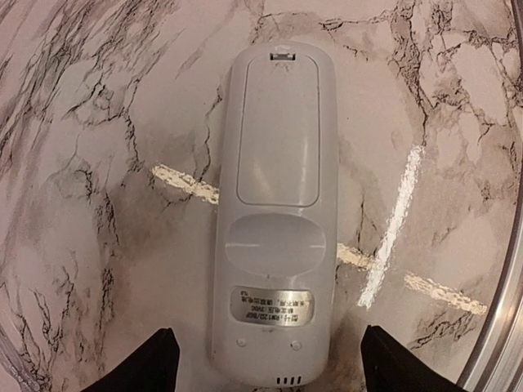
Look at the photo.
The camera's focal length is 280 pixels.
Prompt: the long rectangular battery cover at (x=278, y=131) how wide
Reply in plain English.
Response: My estimate is 27 millimeters.

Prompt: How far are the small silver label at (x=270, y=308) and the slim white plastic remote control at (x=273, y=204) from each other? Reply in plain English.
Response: roughly 34 millimeters

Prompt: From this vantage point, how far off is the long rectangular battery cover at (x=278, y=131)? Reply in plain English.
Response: I'd estimate 93 millimeters.

